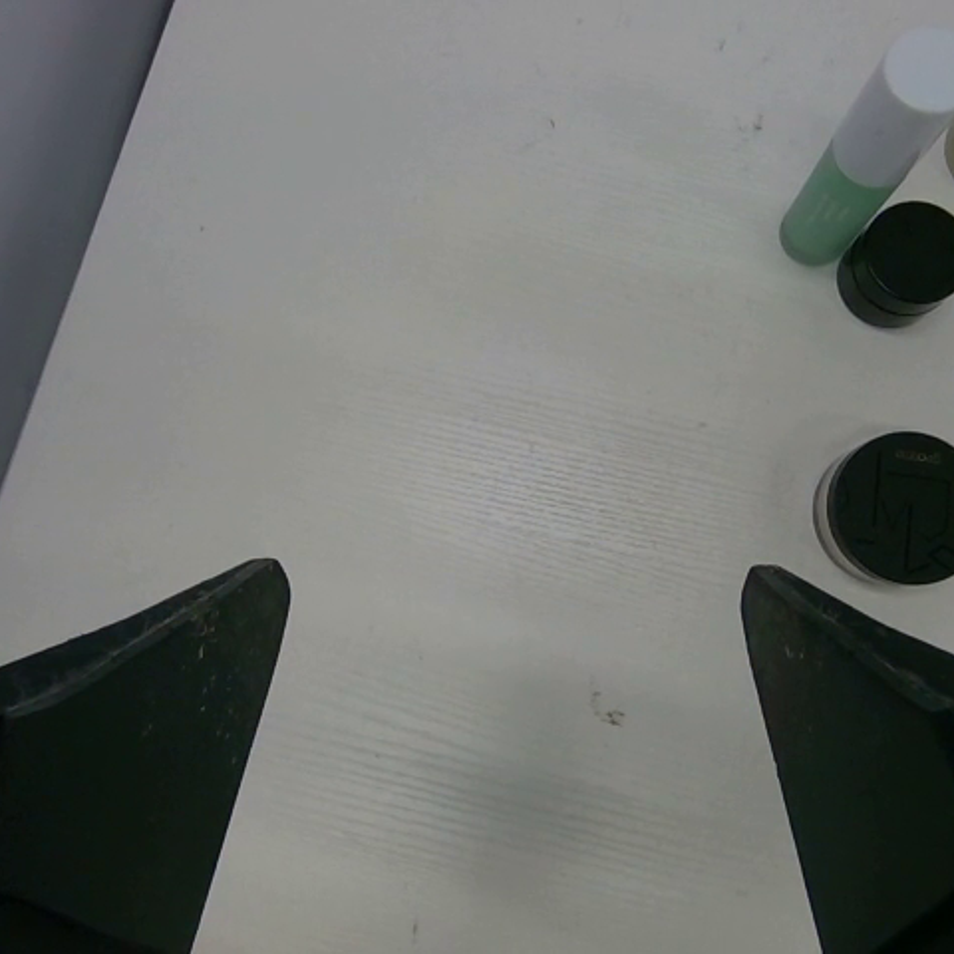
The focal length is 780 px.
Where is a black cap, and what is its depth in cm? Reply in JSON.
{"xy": [905, 263], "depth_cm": 31.4}
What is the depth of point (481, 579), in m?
0.329
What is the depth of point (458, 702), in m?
0.322
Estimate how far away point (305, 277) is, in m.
0.349
